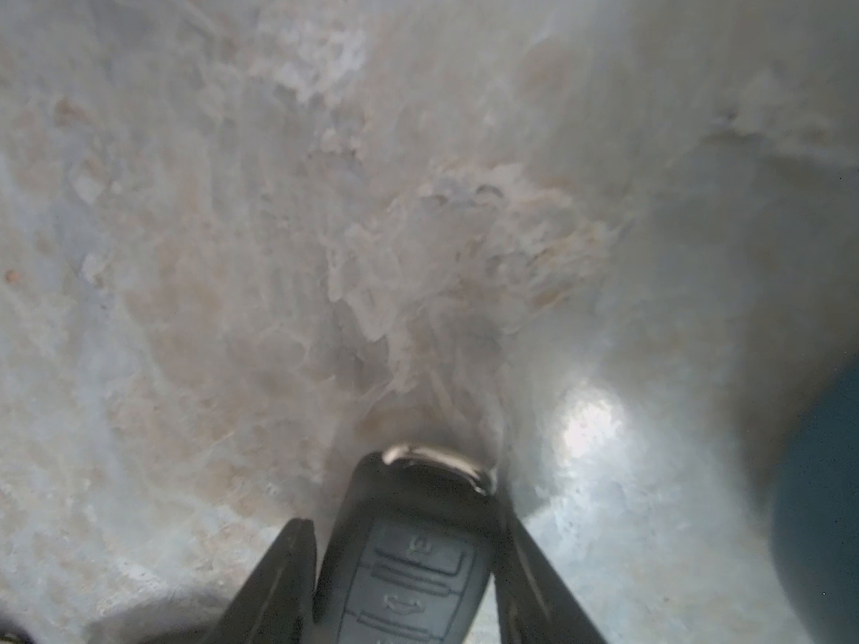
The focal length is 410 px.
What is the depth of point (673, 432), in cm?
8.4
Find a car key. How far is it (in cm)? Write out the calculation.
Location: (408, 561)
Edge pixels: (332, 535), (490, 573)
Apparent size = √((490 − 332)² + (573 − 535)²) = 163 px
Real size ≈ 3.3 cm
Depth = focal length × real size / apparent size = 410 × 3.3 / 163 = 8.3 cm
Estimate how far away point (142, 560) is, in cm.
12.4
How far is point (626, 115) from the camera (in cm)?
6.7
